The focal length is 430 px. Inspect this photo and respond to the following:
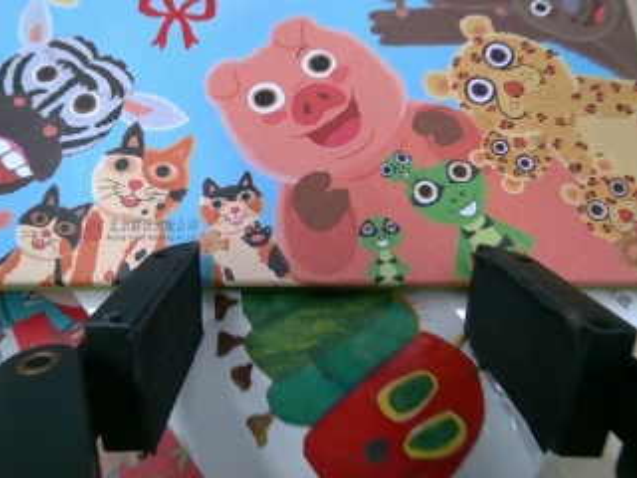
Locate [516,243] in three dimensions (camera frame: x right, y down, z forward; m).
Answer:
(0.042, 0.001, 0.095)

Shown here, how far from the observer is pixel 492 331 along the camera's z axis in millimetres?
82

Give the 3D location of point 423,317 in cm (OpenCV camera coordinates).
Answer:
(2.3, 1.7, 9.6)

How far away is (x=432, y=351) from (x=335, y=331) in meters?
0.023

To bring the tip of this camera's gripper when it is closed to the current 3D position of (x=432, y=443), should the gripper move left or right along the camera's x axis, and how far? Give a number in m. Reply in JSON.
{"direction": "right", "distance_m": 0.022}

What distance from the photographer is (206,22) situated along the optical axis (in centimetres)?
11.2

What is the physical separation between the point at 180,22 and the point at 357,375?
0.100 metres

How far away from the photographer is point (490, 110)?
0.105 metres

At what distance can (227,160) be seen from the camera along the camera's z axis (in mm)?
96

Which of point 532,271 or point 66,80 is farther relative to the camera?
point 66,80

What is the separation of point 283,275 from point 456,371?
4.6 centimetres

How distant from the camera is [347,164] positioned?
9.8 cm

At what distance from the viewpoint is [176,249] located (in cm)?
8.4

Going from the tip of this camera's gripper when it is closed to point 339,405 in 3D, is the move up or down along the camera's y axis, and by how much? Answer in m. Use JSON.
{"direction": "down", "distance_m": 0.030}

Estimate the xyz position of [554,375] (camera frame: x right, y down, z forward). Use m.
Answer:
(0.036, 0.021, 0.068)

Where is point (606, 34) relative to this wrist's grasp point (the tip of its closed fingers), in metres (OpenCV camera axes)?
(0.076, -0.062, 0.008)

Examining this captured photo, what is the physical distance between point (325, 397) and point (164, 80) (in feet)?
0.273

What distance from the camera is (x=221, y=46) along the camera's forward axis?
10.8cm

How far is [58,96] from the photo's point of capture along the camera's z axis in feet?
0.323

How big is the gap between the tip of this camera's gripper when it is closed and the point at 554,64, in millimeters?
78

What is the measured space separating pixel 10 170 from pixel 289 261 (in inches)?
2.58

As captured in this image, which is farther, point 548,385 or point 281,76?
point 281,76

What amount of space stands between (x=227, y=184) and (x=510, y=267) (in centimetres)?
5.9

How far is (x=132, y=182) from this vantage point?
0.093 metres
